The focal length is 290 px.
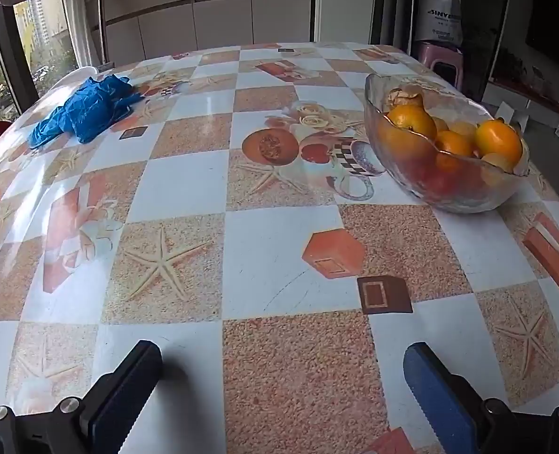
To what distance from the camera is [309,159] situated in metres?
0.188

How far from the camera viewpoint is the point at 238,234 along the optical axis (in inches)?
5.86

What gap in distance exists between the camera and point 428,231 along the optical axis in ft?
0.469

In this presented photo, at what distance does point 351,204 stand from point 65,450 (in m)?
0.161

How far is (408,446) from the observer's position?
7.5cm

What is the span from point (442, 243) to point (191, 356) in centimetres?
13.4

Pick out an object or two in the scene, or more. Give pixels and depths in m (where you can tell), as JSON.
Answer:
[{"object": "crumpled blue cloth", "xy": [88, 111], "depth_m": 0.254}, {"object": "clear glass bowl", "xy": [462, 193]}, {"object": "desk", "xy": [194, 184], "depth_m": 0.178}]

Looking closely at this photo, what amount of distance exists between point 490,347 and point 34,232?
11.79 inches

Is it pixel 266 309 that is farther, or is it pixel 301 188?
pixel 301 188

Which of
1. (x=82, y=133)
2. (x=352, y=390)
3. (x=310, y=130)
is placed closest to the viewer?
(x=352, y=390)

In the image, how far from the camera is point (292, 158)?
18.8 centimetres

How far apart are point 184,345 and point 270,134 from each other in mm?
161

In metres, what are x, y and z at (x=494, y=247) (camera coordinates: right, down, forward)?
(0.128, 0.008, 0.138)

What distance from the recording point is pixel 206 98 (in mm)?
266

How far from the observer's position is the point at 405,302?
0.376 ft

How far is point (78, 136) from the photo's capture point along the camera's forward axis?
247 millimetres

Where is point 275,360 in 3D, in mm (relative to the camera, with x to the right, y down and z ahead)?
(-2, 50, 102)

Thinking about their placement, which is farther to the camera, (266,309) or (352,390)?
(266,309)
